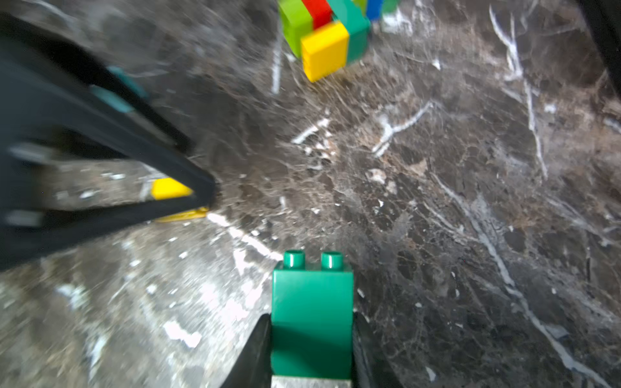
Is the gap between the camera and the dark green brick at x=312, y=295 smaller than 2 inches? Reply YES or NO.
NO
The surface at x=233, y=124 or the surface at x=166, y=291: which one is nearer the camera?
the surface at x=166, y=291
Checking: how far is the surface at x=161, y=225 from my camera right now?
~7.4 inches
